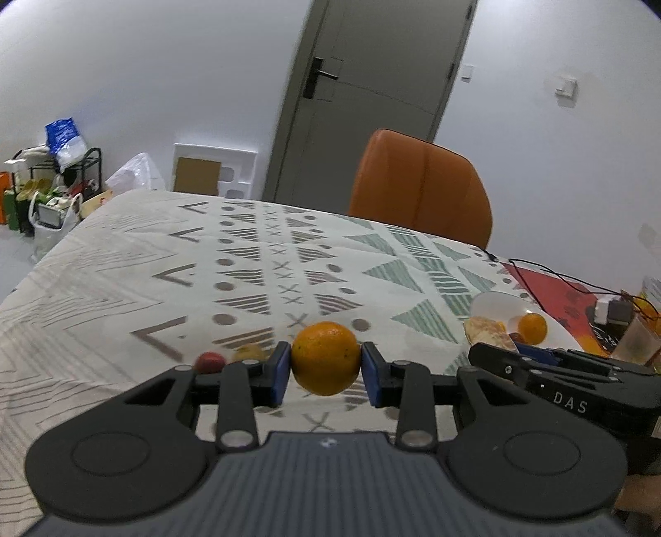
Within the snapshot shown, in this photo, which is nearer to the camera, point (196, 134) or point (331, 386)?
point (331, 386)

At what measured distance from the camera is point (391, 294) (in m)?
0.342

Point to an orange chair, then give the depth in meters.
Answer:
[421,190], 0.798 meters

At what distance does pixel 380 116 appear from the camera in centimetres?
150.7

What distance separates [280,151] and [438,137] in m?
0.910

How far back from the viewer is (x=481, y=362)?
178 mm

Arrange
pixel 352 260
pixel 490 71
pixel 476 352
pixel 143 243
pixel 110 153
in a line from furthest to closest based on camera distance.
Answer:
pixel 110 153, pixel 490 71, pixel 352 260, pixel 143 243, pixel 476 352

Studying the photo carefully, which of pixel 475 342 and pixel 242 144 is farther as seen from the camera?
pixel 242 144

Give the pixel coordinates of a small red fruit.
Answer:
[209,362]

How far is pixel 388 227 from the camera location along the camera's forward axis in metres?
0.520

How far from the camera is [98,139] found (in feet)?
4.045

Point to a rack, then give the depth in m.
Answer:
(96, 165), 1.283 m

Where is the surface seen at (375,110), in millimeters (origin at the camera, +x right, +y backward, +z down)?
(260, -1485, -900)

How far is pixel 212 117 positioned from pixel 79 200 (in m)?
0.810

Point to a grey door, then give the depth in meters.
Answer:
(372, 103), 1.460 meters

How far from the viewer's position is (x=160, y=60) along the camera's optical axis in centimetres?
110.0

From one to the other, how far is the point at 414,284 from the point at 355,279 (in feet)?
0.271

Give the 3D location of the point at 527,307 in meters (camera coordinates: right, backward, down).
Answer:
(0.264, -0.343, 0.042)

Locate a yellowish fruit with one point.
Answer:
(247, 352)

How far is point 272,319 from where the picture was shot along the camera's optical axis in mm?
255

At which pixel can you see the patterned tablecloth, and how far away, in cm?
(123,289), 23.4 cm

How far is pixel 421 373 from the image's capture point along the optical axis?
0.094 metres
